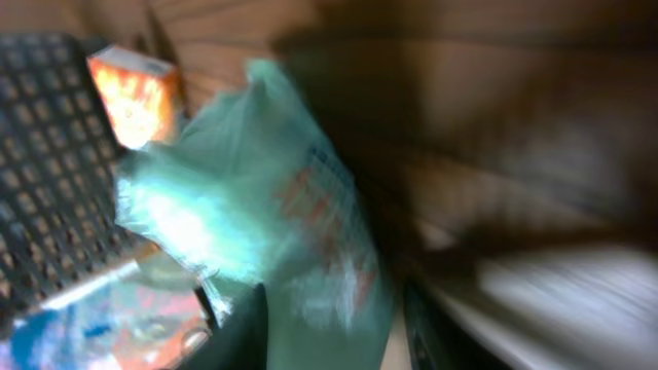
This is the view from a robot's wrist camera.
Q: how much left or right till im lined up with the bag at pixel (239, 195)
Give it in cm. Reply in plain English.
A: My estimate is 2.3 centimeters left.
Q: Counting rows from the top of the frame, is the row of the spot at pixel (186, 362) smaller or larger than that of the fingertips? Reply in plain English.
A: The row number is larger for the spot at pixel (186, 362).
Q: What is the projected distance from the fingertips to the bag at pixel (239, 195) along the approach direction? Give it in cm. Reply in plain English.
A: Around 0.9 centimeters to go.
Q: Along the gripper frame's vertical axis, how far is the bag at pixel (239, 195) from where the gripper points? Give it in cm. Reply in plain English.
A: Roughly 3.0 centimeters up.
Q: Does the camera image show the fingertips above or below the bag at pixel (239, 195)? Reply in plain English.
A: In the camera image, the fingertips are below the bag at pixel (239, 195).
